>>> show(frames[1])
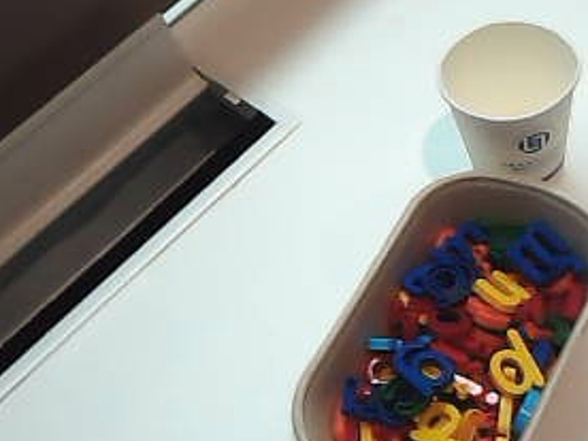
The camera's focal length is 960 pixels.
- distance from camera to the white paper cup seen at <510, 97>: 52.8 cm.
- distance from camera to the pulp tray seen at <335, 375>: 49.4 cm.
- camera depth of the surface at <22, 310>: 61.6 cm.
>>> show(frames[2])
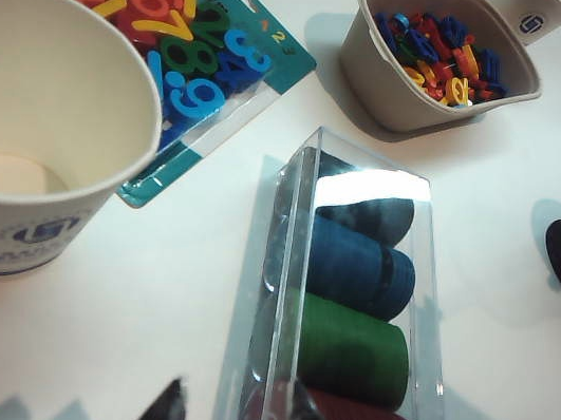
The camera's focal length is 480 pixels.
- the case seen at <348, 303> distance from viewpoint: 21.7 cm.
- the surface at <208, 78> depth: 26.4 cm.
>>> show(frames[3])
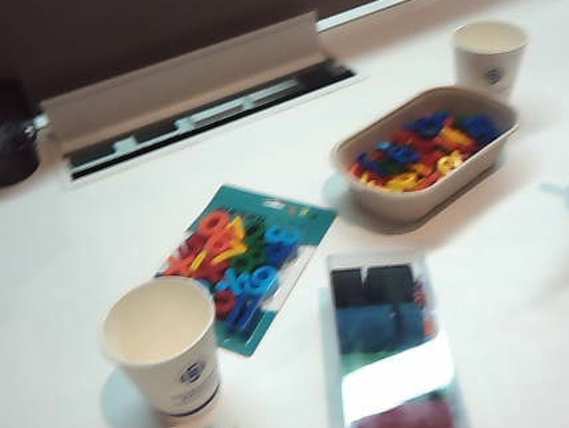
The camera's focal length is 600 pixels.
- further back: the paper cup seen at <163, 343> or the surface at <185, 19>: The surface at <185, 19>.
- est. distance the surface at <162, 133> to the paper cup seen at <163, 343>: 34.0 cm.
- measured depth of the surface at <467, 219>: 54.6 cm.
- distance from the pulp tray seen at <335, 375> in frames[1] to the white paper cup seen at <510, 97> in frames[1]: 18.0 cm.
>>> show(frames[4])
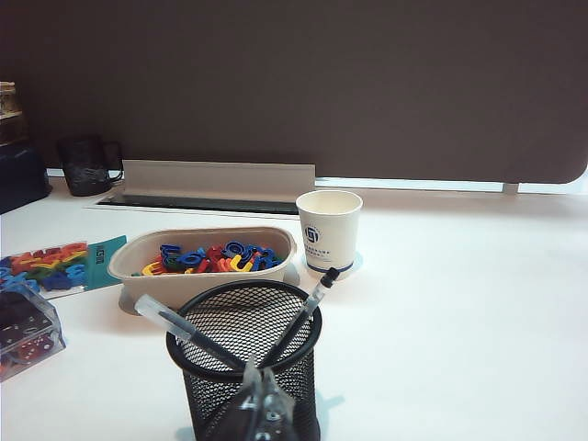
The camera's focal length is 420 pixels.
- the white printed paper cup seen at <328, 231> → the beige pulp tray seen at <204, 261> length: 14.1 cm.
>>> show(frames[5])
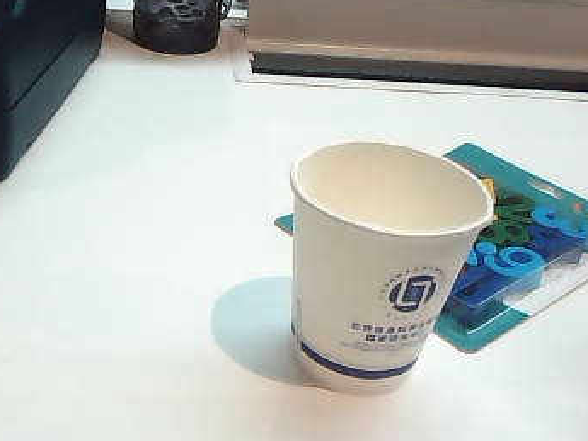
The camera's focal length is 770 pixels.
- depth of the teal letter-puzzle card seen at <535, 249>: 41.8 cm.
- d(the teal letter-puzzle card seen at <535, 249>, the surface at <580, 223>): 6.1 cm.
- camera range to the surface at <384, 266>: 27.9 cm.
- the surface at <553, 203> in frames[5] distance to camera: 48.2 cm.
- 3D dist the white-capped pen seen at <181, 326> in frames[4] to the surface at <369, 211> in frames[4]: 45.5 cm.
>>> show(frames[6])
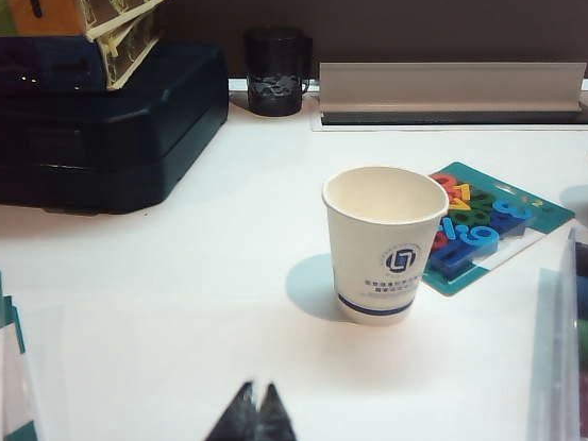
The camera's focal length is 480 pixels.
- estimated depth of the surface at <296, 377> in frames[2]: 18.7 cm.
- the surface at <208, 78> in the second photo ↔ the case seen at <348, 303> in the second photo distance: 14.3 cm.
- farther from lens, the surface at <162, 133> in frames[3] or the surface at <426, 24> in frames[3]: The surface at <426, 24> in frames[3].
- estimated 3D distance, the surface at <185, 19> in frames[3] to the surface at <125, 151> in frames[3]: 19.0 cm.
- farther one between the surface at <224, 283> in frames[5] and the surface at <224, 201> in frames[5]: The surface at <224, 201> in frames[5].
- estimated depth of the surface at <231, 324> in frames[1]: 57.0 cm.
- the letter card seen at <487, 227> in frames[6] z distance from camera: 39.3 cm.
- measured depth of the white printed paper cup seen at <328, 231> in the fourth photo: 43.4 cm.
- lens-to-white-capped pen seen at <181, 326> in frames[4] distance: 23.3 cm.
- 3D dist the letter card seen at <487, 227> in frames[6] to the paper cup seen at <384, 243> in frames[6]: 16.4 cm.
